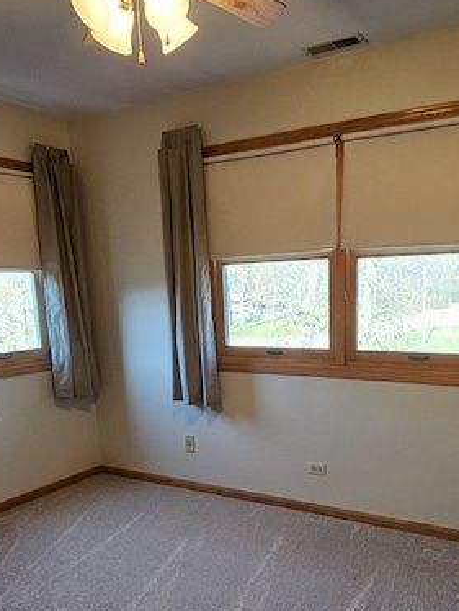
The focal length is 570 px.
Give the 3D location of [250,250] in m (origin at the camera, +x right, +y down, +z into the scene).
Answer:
(0.14, -0.29, 3.69)

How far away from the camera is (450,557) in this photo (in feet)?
9.04

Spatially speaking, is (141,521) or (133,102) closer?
(141,521)

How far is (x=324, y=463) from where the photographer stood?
3.43 meters

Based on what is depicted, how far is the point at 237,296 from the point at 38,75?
5.40 ft

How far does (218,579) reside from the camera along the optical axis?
8.78ft

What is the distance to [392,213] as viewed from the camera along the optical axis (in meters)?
3.18

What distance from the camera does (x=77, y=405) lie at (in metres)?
4.37

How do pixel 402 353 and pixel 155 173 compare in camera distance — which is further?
pixel 155 173

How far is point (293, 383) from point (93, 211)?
6.45 ft

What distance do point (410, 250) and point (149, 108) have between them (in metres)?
2.01

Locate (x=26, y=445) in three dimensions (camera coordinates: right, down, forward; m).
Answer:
(-1.42, 1.02, 3.98)

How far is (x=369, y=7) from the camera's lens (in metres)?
2.82

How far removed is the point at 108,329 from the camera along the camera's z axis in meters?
4.39

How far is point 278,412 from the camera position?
3605mm

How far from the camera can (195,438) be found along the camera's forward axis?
3.98 meters

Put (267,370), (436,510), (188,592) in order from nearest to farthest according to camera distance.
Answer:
1. (188,592)
2. (436,510)
3. (267,370)

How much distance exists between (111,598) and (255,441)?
146 cm

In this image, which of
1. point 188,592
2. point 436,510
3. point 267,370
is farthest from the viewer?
point 267,370

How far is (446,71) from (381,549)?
247 centimetres

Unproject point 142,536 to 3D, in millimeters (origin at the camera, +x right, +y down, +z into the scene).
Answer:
(-519, 1398, 3226)

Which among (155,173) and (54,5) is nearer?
(54,5)

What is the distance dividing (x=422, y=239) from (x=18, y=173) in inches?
104
